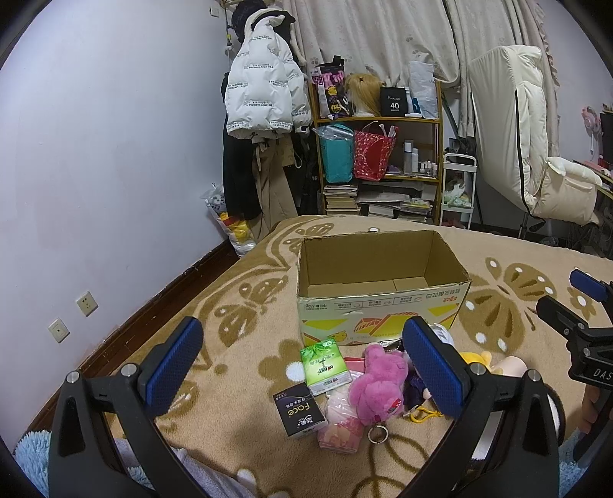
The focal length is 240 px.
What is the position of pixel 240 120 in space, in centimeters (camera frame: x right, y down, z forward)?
(-26.1, -54.3, 85.8)

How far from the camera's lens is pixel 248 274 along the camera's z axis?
0.545 metres

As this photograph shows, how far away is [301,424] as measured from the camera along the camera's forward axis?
211mm

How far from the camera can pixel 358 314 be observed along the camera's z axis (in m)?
0.293

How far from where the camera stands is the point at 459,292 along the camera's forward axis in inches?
10.75

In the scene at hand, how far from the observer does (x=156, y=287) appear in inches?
42.25

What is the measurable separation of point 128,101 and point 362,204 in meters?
1.389

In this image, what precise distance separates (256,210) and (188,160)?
1.604 ft

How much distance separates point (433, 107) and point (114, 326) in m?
1.928

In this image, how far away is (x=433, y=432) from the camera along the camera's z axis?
0.625ft

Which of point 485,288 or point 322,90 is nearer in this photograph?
point 485,288

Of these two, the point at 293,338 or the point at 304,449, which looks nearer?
the point at 304,449

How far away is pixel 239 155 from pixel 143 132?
526 millimetres

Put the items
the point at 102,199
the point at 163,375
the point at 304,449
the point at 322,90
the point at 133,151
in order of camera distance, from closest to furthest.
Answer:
the point at 163,375 < the point at 304,449 < the point at 102,199 < the point at 133,151 < the point at 322,90

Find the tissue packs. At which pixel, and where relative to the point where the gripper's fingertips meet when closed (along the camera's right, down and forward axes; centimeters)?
(325, 369), offset (2.7, 11.0, 13.2)

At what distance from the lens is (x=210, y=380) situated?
29.2 cm

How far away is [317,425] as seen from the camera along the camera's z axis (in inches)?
8.25

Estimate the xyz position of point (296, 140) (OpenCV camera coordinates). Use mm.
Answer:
(-39, -663, 1323)
